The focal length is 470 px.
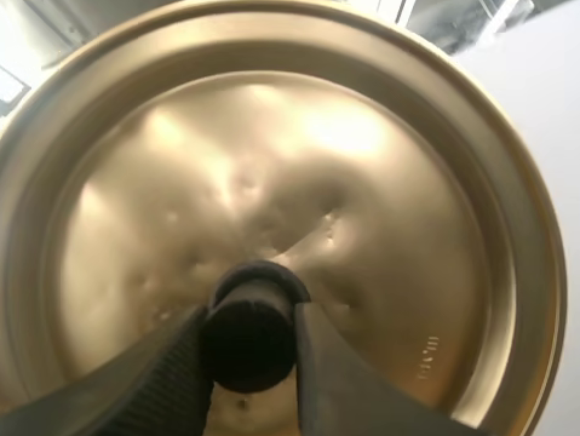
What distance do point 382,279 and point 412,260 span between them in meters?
0.011

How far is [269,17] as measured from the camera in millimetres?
145

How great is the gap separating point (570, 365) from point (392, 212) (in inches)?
13.55

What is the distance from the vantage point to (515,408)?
0.146 metres

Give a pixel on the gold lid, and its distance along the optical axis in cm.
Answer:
[257, 219], 15.1 cm

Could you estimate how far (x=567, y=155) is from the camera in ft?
1.380

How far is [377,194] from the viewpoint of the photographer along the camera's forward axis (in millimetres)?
150

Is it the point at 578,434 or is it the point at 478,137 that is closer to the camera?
the point at 478,137

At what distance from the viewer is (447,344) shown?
15.4 cm

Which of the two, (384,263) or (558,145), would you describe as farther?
(558,145)

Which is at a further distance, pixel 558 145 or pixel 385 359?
pixel 558 145

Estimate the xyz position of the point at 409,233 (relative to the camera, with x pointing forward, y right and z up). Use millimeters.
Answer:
(152, 39, -5)

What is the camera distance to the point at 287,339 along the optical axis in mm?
118

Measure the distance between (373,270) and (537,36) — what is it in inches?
16.14

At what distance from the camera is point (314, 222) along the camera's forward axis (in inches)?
6.00

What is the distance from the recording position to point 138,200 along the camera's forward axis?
0.152 m

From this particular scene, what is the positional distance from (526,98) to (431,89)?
0.350 metres

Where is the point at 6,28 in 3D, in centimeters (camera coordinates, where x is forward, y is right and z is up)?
(199.0, -120.4, 80.7)
